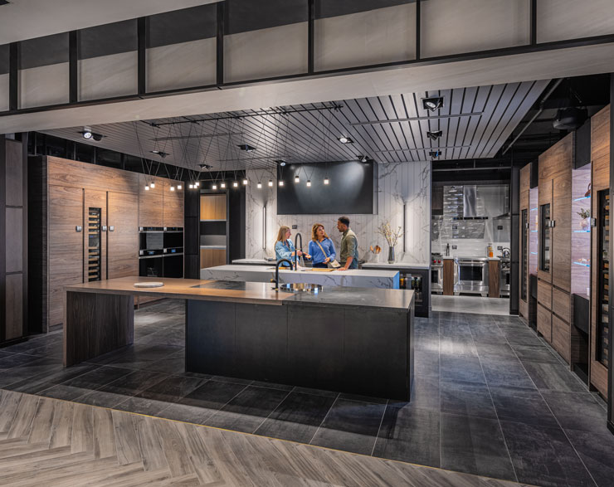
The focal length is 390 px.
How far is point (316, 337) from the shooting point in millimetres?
3783

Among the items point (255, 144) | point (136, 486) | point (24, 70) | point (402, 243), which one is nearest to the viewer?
point (136, 486)

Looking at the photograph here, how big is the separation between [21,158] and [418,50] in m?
5.73

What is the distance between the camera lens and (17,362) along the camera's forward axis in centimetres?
463

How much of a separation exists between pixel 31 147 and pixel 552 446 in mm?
7446

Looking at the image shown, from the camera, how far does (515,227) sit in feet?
24.8

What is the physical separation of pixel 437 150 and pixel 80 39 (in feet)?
18.4

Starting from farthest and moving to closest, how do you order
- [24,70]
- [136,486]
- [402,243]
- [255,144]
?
[402,243] → [255,144] → [24,70] → [136,486]

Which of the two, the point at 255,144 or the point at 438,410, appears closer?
the point at 438,410

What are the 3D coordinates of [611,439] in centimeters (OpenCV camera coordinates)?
(229, 147, 290)

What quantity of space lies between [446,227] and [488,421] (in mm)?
7371

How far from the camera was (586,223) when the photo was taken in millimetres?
4234

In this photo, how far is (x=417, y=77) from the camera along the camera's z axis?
287cm

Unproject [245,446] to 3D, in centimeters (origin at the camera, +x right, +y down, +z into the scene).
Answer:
(-44, 146, 278)

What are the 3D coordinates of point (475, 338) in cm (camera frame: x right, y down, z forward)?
(250, 141, 572)

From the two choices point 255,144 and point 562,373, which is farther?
point 255,144

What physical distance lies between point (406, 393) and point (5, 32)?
14.3ft

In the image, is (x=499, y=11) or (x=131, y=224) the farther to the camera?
(x=131, y=224)

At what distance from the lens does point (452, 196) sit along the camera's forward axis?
32.0 ft

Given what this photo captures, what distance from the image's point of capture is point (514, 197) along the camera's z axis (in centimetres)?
743

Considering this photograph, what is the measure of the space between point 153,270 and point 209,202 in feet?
7.24

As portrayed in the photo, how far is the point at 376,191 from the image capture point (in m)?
8.02

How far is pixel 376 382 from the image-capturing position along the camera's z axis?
3.62 metres
